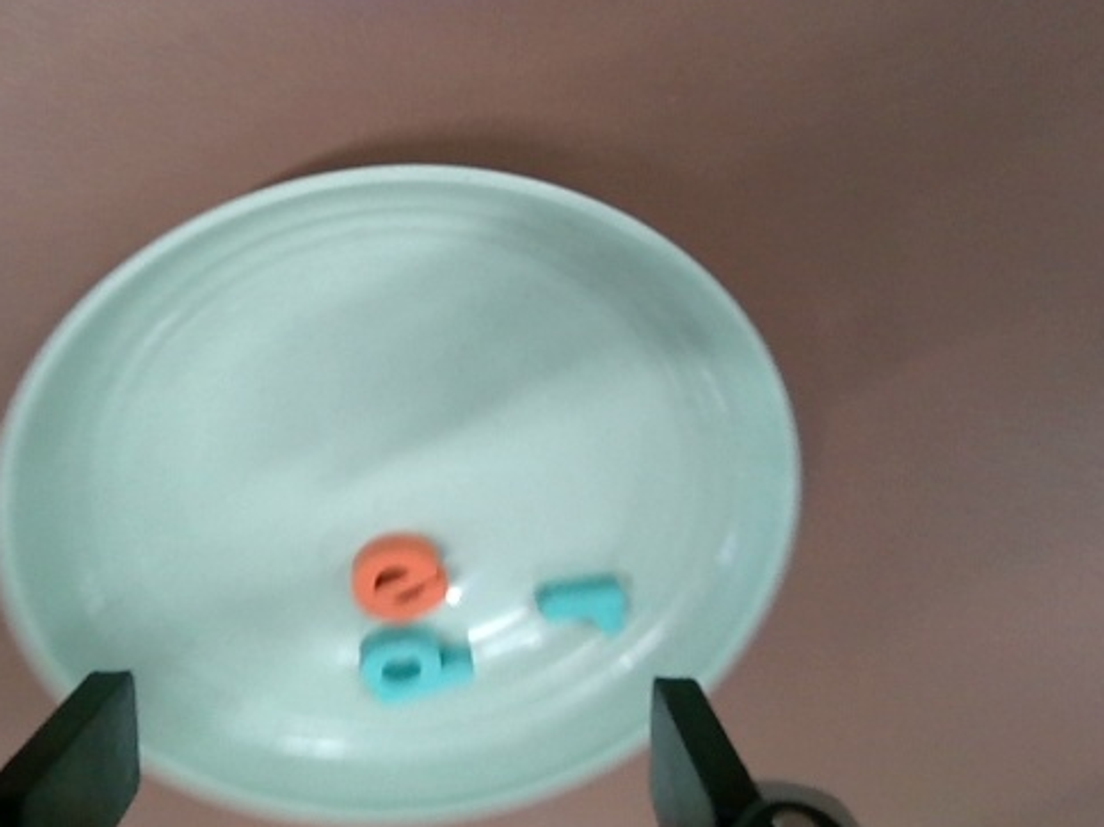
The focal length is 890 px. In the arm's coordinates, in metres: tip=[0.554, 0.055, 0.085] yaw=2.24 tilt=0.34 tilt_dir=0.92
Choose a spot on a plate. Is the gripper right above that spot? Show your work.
Plate: pixel (184, 396)
Going straight down, the gripper lands at: (389, 466)
Gap right in the image ≈ -0.051 m
Gap up in the image ≈ 0.025 m
Image right, in the arm's axes = (cos(yaw), sin(yaw)) = (cos(2.24), sin(2.24)) = (-0.620, 0.784)
Image up, in the arm's axes = (-sin(yaw), cos(yaw)) = (-0.784, -0.620)
Move = gap right × image right + gap up × image up = -0.051 × (-0.620, 0.784) + 0.025 × (-0.784, -0.620) = (0.012, -0.055) m
Goal = tip + move = (0.554, 0.055) + (0.012, -0.055) = (0.566, 0.000) m
Length of the move = √(0.012² + (-0.055)²) = 0.056 m
Lined up (within 0.02 m)? 0.056 ≥ 0.02, so no
